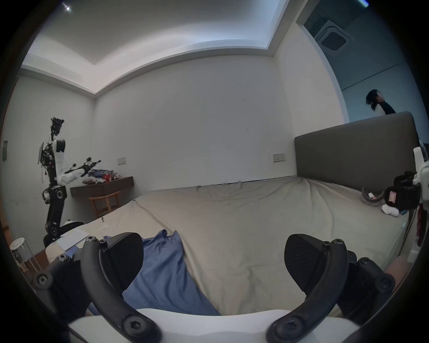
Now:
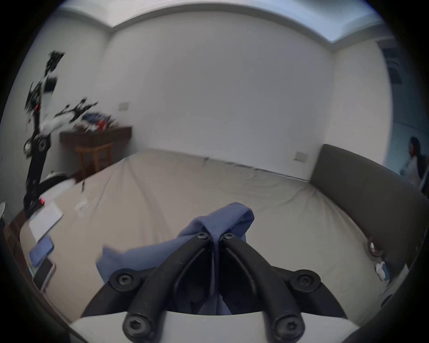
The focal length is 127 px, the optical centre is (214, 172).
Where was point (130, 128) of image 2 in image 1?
[131, 177]
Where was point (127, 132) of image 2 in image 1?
[130, 181]
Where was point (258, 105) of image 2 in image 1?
[226, 130]
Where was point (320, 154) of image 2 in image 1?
[295, 148]
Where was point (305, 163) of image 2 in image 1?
[286, 161]
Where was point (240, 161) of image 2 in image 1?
[228, 180]
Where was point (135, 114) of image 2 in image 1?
[133, 165]
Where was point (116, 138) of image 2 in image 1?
[122, 186]
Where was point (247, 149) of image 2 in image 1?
[230, 167]
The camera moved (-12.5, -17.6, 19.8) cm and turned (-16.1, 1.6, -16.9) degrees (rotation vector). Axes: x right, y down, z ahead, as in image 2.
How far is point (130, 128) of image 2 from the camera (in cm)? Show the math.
Match in image 1: (131, 177)
Lens distortion: too large to triangulate
Estimated depth ≈ 123.2 cm
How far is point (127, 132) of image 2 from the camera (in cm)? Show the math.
Match in image 1: (130, 181)
Lens distortion: too large to triangulate
Estimated depth ≈ 120.3 cm
